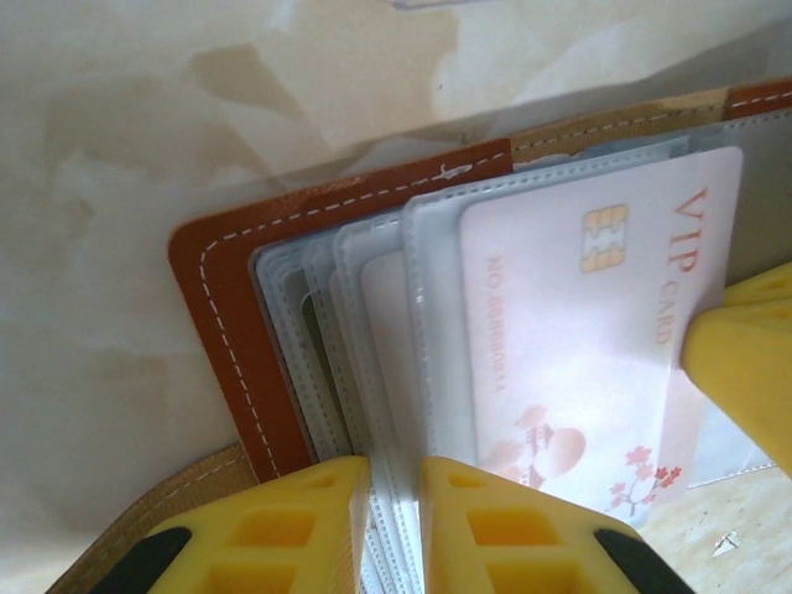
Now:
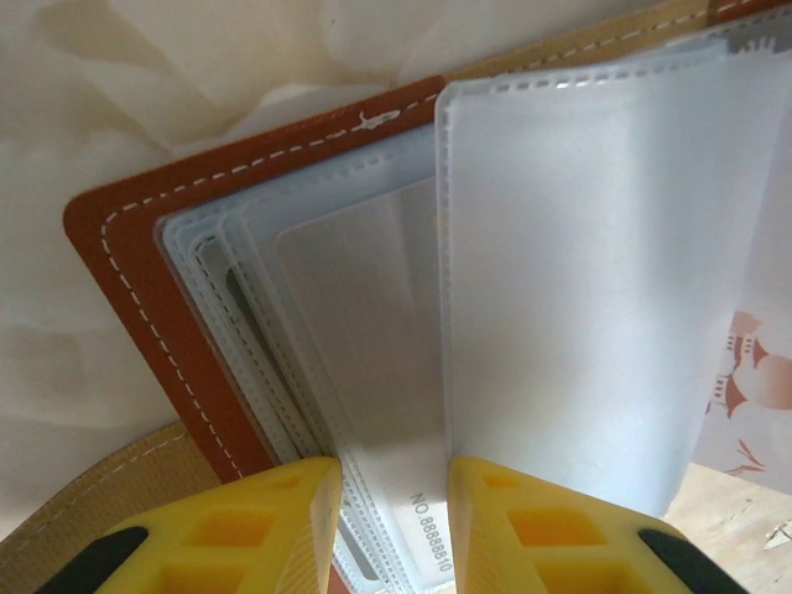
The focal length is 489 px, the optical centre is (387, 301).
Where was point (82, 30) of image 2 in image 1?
[229, 75]
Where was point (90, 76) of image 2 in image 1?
[228, 115]
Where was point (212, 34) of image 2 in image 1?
[339, 87]
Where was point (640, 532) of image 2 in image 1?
on the gripper
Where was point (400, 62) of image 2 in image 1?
[486, 125]
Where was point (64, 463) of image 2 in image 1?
[128, 487]
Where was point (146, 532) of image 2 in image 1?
on the gripper
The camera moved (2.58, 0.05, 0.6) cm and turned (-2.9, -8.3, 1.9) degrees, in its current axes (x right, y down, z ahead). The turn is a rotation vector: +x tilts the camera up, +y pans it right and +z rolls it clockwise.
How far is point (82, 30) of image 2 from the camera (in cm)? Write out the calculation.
Same point in image 1: (229, 75)
Lens distortion: small
With the camera's turn undone = (229, 75) rotated by (2.9, 8.3, -1.9) degrees = (294, 57)
Parallax in x = 294 - 82 = 212 px
Pixels from centre = 294 - 387 = -93 px
Depth = (focal length * move right - pixels from centre * move ahead) / parallax = (489 * 2.58 - (-93) * 0.6) / 212 = (1261.62 - (-55.8)) / 212 = 1317.42 / 212 = 6.2 cm
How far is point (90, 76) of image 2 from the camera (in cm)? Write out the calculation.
Same point in image 1: (228, 115)
Lens distortion: small
With the camera's turn undone = (228, 115) rotated by (2.9, 8.3, -1.9) degrees = (295, 98)
Parallax in x = 295 - 90 = 205 px
Pixels from centre = 295 - 387 = -92 px
Depth = (focal length * move right - pixels from centre * move ahead) / parallax = (489 * 2.58 - (-92) * 0.6) / 205 = (1261.62 - (-55.2)) / 205 = 1316.82 / 205 = 6.4 cm
